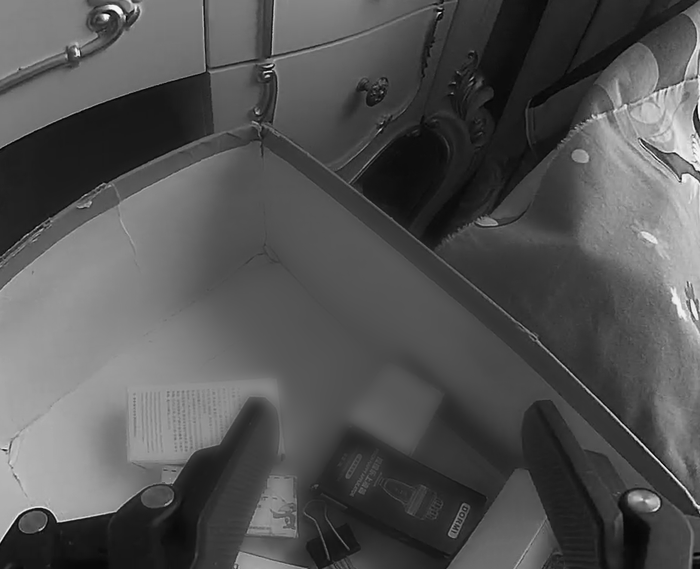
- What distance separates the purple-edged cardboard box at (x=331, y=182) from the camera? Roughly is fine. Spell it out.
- Nine inches.
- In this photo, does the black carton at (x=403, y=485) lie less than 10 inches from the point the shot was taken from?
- Yes.
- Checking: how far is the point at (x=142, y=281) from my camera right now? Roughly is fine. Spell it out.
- Ten inches.
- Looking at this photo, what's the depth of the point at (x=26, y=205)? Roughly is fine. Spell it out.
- Ten inches.
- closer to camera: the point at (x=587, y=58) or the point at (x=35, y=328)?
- The point at (x=35, y=328).
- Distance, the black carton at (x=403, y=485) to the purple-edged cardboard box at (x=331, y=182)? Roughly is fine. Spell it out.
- Six inches.
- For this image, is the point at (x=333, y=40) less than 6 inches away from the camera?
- No.
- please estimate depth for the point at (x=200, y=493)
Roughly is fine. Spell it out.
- Three inches.
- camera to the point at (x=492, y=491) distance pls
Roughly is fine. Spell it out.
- Ten inches.
